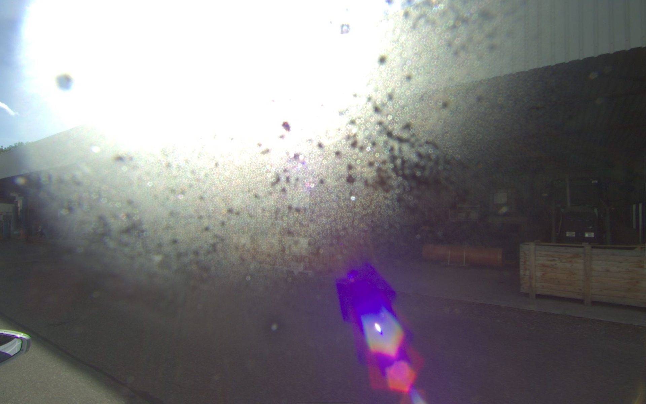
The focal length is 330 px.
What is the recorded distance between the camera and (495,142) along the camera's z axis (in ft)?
44.8

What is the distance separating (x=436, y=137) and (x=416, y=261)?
544 centimetres

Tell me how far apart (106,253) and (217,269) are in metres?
6.68

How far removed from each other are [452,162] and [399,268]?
940 cm

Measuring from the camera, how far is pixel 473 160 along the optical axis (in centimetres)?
1662

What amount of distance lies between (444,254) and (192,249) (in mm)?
7389

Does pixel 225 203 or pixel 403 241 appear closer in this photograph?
pixel 225 203

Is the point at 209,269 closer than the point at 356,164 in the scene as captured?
Yes

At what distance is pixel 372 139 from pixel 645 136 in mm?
10044

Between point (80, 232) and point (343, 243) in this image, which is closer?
point (343, 243)

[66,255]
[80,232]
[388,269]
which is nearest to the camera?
[388,269]

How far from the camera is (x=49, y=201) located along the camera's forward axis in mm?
28325

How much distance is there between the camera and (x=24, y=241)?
17639mm

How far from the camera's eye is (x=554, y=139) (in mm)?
13162

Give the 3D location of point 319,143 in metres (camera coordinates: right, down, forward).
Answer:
(-0.19, -3.02, 15.95)

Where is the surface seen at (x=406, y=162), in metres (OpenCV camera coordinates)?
(4.57, -2.42, 18.05)

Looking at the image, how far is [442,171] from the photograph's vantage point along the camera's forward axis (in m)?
16.7

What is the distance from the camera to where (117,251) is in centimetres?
1325

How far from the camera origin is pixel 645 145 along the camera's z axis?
1281 cm

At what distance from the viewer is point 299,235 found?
9036 millimetres

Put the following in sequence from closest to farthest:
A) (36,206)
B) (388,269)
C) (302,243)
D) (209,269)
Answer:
(302,243), (209,269), (388,269), (36,206)

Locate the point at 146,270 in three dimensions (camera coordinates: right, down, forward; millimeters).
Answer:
(-4794, 1624, 8965)

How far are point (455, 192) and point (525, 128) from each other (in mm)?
7820
